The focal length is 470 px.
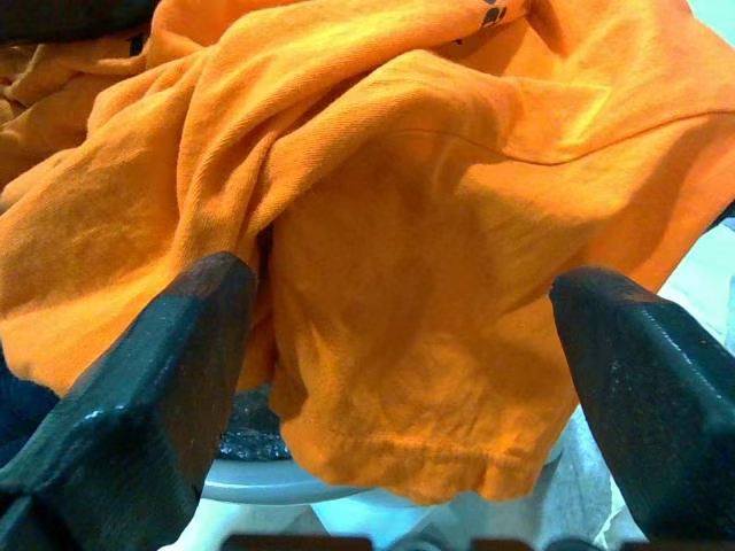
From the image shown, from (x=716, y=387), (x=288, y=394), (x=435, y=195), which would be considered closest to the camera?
(x=716, y=387)

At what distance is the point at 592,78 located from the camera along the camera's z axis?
0.166 metres

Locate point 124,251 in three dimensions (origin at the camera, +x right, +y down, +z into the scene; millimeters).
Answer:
(-68, -6, 130)

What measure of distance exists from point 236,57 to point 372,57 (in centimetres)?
3.6

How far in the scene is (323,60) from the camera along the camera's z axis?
0.114 meters

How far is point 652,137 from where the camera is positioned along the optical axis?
5.44 inches

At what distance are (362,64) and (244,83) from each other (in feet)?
0.100

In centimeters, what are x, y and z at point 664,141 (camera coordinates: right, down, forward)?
(8.8, -3.9, 13.6)

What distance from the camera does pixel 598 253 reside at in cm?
14.1

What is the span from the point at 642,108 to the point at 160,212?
148mm

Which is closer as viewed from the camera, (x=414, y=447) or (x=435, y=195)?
(x=435, y=195)

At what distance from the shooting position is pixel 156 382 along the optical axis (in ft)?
0.199

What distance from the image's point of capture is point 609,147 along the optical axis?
0.141 metres

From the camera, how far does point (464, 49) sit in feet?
0.548

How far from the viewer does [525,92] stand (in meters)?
0.149

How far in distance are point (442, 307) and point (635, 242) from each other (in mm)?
62

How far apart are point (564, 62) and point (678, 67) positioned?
44mm

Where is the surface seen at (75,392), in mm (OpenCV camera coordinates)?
(-39, 16, 61)

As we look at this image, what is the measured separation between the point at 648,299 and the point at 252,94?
0.097 metres

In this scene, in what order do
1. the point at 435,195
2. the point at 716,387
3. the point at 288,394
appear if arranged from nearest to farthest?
the point at 716,387 → the point at 435,195 → the point at 288,394

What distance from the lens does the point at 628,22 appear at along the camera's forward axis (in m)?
0.169

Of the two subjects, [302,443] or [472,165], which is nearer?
[472,165]
